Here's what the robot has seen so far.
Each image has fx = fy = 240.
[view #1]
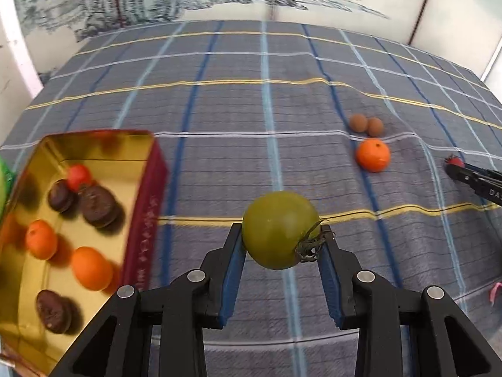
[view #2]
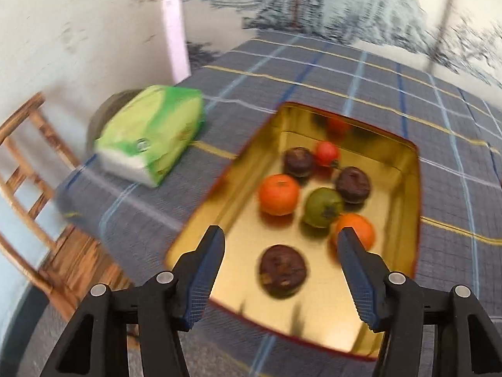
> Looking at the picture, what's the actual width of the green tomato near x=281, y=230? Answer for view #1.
3.5 centimetres
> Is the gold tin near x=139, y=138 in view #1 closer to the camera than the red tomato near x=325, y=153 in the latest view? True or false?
true
